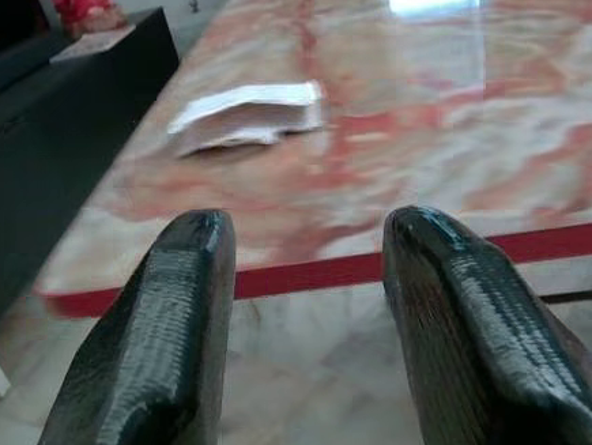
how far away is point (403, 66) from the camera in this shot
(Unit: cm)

46 centimetres.

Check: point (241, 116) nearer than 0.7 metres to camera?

Yes.

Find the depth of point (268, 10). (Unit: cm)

77 centimetres.

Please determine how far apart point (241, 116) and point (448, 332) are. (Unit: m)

0.34 metres.

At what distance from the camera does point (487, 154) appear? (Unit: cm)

31 centimetres.

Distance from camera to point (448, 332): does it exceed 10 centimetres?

No.

